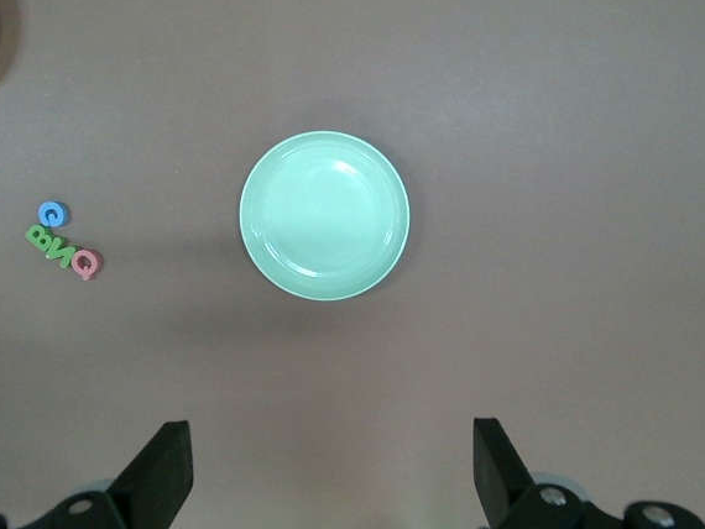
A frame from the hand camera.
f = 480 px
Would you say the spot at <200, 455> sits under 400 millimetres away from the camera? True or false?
false
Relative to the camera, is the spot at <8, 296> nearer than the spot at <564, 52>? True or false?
false
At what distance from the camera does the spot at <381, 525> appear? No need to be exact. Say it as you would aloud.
six hundred sixty-four millimetres
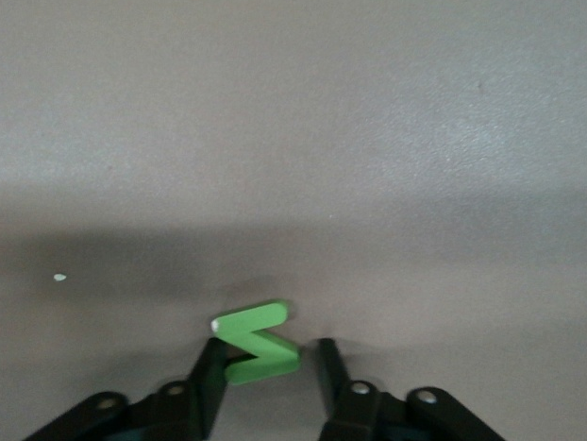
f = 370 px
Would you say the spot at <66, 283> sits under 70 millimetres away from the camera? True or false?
false
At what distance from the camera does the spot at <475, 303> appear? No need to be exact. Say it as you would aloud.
one hundred fifty millimetres
